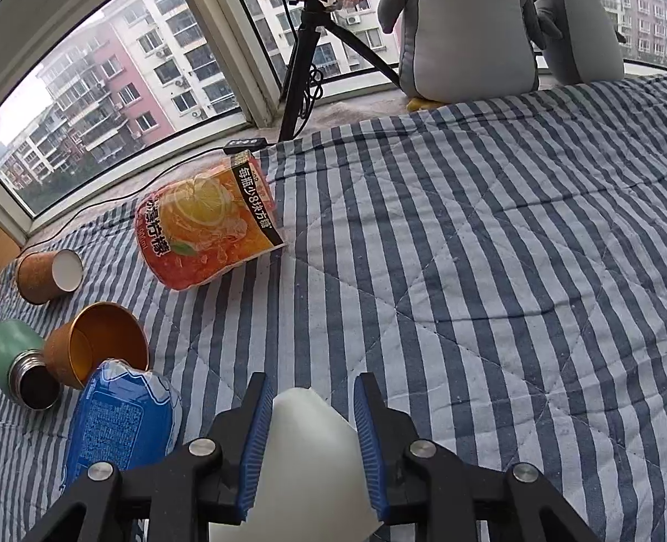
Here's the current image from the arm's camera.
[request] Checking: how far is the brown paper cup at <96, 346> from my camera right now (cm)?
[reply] 21.9 centimeters
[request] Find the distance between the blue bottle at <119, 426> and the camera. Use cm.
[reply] 14.1 centimeters
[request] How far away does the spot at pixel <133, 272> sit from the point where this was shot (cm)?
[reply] 31.7 centimeters
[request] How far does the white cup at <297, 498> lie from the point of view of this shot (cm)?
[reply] 9.6 centimeters
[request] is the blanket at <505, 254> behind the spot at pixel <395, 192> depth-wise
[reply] nope
